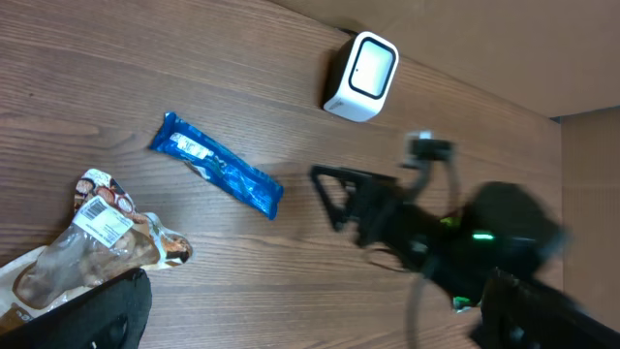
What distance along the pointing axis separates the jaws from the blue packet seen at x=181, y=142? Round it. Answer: 0.30 m
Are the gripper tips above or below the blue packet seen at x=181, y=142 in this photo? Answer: Below
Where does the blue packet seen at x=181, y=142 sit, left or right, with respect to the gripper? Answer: Left
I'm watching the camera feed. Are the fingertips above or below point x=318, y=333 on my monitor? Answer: Above
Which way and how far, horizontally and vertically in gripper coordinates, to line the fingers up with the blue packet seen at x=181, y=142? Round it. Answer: Left by 0.17 m, then down by 0.06 m
